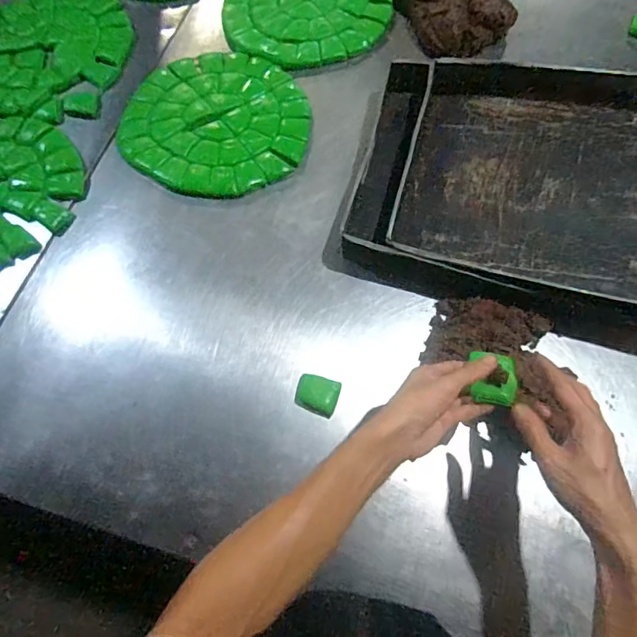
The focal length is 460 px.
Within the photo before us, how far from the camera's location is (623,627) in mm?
361

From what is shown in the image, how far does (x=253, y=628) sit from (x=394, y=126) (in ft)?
2.33

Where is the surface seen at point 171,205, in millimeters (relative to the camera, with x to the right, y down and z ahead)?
(-234, -181, 733)

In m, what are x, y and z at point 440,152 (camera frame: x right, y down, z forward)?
(0.198, -0.270, 0.740)

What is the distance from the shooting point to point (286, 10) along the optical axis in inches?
34.43

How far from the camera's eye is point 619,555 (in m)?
0.37

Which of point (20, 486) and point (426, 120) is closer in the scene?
point (20, 486)

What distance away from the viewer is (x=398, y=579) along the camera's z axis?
0.54 m

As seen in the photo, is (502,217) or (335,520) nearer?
(335,520)

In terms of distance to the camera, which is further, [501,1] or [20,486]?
[501,1]

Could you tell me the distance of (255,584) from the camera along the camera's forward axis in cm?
38.6

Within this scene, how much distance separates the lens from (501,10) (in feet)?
2.71

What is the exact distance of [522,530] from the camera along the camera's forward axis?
549mm

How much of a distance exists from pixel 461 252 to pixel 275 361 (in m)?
0.31

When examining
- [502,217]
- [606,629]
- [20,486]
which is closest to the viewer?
[606,629]

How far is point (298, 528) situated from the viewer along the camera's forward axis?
1.342 feet

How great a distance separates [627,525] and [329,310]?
408mm

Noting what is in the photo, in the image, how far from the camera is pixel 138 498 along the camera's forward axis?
0.58 meters

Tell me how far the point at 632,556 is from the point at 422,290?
0.39m

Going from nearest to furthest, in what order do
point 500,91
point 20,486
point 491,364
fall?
1. point 491,364
2. point 20,486
3. point 500,91

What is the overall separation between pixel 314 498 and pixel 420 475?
20.3 centimetres

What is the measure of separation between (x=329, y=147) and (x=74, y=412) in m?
0.56

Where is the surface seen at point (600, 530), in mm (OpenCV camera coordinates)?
(230, 172, 382)
